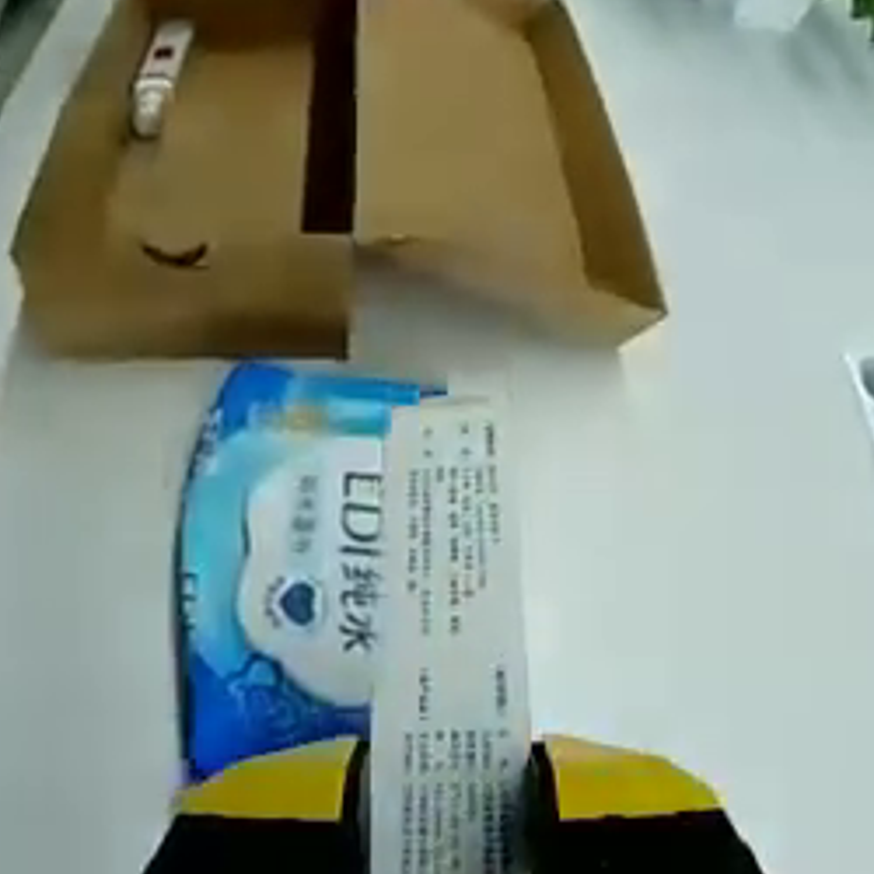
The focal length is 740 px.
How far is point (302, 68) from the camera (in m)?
0.479
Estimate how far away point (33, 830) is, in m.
0.241
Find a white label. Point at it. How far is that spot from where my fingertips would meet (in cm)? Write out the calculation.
Where the fingertips would meet: pixel (512, 721), depth ≈ 12.8 cm
White label: pixel (452, 728), depth ≈ 11.5 cm
Forward = object depth − fingertip depth = 11.5 − 12.8 = -1.3 cm
Right of the fingertips ≈ -1.1 cm
Down from the fingertips ≈ -0.4 cm
Distance = √(forward² + right² + down²) = √((-1.3)² + (-1.1)² + (-0.4)²) = 1.7 cm
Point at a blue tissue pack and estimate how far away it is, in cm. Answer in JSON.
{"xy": [281, 564], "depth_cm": 27.4}
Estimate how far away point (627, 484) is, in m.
0.358
